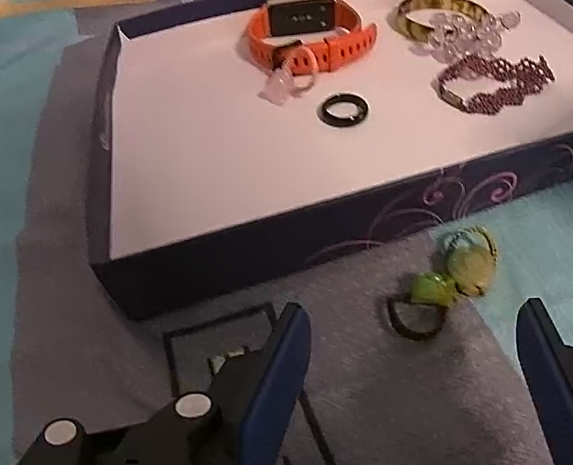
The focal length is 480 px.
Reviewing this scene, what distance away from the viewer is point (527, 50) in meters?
0.246

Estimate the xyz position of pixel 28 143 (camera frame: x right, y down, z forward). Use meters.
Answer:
(-0.149, -0.045, 0.238)

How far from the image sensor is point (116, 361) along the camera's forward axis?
0.498 ft

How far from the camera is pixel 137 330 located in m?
0.159

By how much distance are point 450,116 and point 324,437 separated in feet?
0.510

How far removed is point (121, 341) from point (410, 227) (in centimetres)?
11.0

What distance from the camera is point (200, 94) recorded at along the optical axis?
0.791ft

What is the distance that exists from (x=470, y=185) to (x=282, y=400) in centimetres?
10.2

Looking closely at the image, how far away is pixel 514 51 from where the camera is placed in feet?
0.806

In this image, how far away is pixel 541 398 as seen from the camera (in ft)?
0.285

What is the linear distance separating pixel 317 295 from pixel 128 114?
5.76 inches

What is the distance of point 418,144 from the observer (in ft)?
0.655

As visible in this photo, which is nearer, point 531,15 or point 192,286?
point 192,286

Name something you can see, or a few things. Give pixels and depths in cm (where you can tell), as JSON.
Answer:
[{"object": "gold bangle", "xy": [439, 3]}, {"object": "dark blue tray", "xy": [331, 226], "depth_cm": 15.1}, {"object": "orange watch", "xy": [307, 36]}, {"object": "black ring", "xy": [342, 111]}, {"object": "purple bead bracelet", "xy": [494, 82]}, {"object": "green hair tie", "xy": [447, 276]}]

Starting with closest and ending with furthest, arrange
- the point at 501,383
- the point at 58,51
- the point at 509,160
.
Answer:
the point at 501,383 < the point at 509,160 < the point at 58,51

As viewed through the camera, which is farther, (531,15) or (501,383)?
(531,15)

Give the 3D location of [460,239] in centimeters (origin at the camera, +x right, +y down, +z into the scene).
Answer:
(6.3, 0.3, 16.6)

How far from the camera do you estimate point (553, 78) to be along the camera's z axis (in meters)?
0.216
